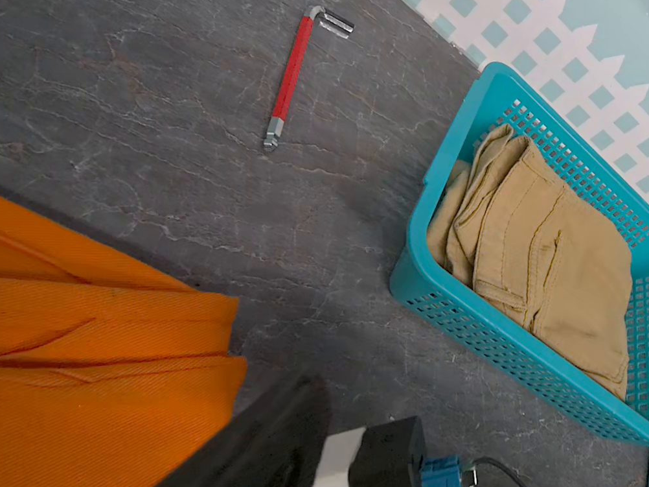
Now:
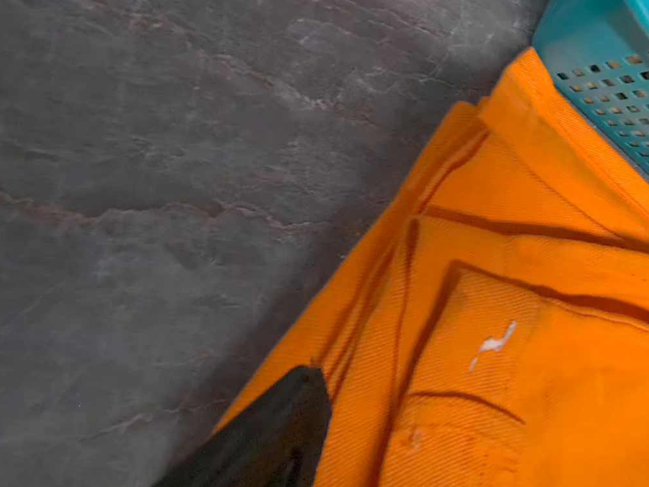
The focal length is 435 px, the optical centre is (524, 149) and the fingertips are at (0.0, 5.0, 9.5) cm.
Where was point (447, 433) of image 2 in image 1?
out of view
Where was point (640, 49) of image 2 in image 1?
[433, 291]
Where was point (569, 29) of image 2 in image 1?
[403, 275]
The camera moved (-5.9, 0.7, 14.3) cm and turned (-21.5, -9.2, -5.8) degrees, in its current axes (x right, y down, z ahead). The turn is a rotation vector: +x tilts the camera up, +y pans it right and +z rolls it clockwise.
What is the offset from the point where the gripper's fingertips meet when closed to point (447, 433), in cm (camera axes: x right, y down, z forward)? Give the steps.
Match in image 1: out of view, so can't triangulate
Estimated depth ≈ 17.1 cm
Right of the camera ≈ -3.1 cm
Down from the camera ≈ 10.5 cm
Offset = (right, down, depth) − fingertips = (-3.1, 10.5, 17.1) − (0.0, 5.0, 9.5) = (-3.1, 5.5, 7.6) cm
Between the fingers? no
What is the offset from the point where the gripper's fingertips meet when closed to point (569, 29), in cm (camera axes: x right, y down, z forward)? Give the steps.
Match in image 1: (403, 275)
Lens distortion: small
With the camera's turn undone = (403, 275) rotated by (21.5, 9.2, 5.8) degrees = (476, 98)
Disparity in x = 476 − 569 = -93 px
Pixels from centre = 476 − 524 = -48 px
Depth = (focal length × move right − pixels from centre × move ahead) / disparity = (435 × (-5.9) − (-48) × 14.3) / (-93) = (-2566.5 − (-686.4)) / (-93) = -1880.1 / (-93) = 20.2 cm
Right of the camera ≈ 2.1 cm
Down from the camera ≈ -5.2 cm
Offset = (right, down, depth) − fingertips = (2.1, -5.2, 20.2) − (0.0, 5.0, 9.5) = (2.1, -10.2, 10.7) cm
Between the fingers? no
